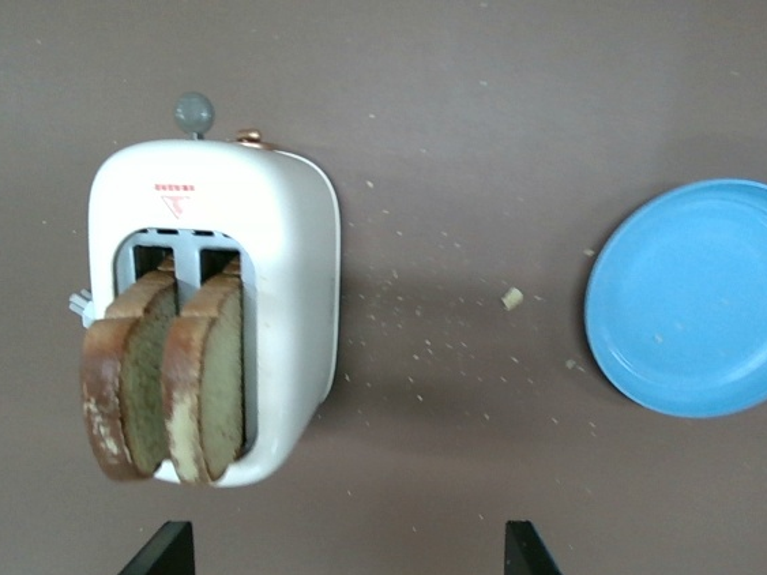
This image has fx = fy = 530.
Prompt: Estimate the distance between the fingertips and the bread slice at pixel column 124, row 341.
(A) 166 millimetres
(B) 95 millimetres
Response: A

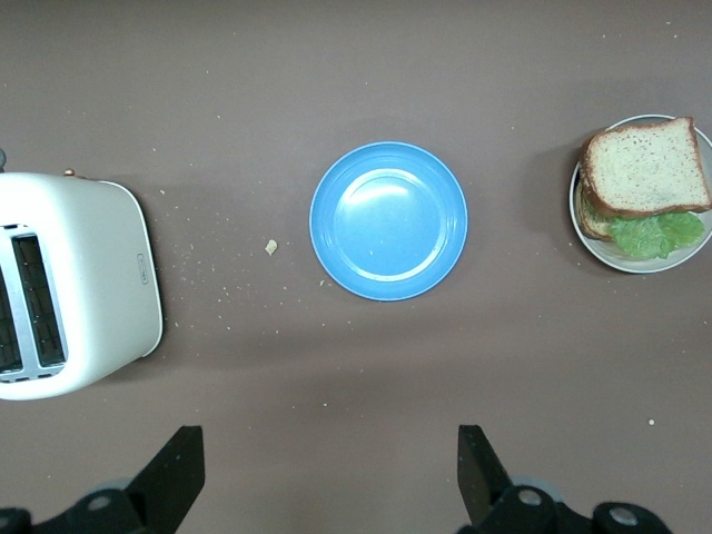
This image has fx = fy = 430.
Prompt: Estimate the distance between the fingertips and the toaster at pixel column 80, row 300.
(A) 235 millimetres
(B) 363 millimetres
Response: B

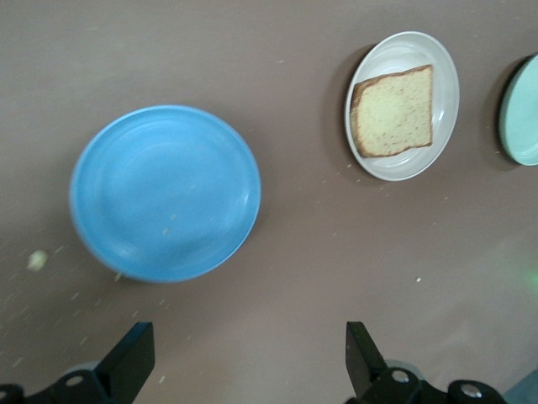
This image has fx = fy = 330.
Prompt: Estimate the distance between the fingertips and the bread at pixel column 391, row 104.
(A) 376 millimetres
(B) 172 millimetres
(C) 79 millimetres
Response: A

